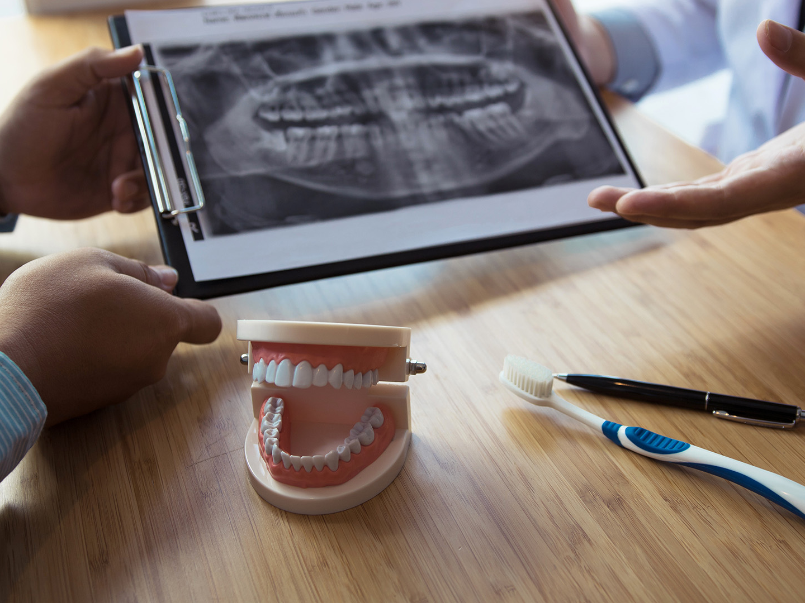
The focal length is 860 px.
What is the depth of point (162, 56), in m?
0.545
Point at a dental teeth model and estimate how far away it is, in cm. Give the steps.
Location: (325, 412)
Opposite edges: (315, 513), (336, 324)
Span in pixels = √((336 − 315)² + (513 − 324)²) = 190 px
Real span ≈ 8.3 cm
Distance = focal length × real span ÷ span in pixels = 860 × 8.3 ÷ 190 = 37.6 cm
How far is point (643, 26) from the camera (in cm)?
75.0
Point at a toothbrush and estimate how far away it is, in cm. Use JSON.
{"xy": [690, 456], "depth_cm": 37.9}
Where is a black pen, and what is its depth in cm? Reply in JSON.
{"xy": [698, 400], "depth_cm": 41.6}
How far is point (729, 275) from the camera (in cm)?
50.7
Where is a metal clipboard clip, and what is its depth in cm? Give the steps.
Location: (154, 151)
Opposite edges: (143, 66), (181, 213)
Span in pixels = √((181 − 143)² + (213 − 66)²) = 152 px
Real span ≈ 8.9 cm
Distance = focal length × real span ÷ span in pixels = 860 × 8.9 ÷ 152 = 50.4 cm
